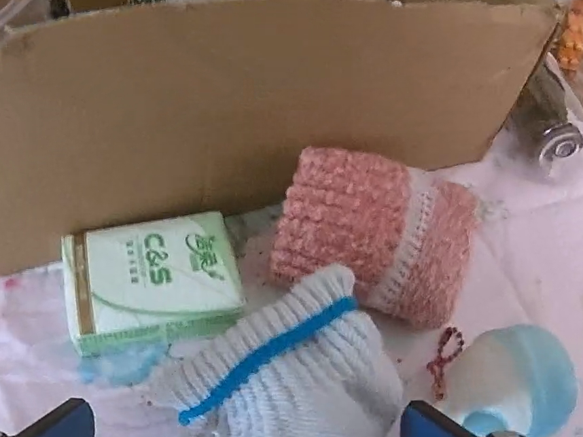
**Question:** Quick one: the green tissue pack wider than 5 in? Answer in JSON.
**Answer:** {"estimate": false}

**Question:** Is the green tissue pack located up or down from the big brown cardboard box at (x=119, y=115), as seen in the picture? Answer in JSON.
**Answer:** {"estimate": "down"}

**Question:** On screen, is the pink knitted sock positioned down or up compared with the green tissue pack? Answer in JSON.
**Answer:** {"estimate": "up"}

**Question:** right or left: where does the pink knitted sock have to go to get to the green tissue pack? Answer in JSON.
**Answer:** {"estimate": "left"}

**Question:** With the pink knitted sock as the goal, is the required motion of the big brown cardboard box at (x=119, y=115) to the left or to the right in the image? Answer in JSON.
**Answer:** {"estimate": "right"}

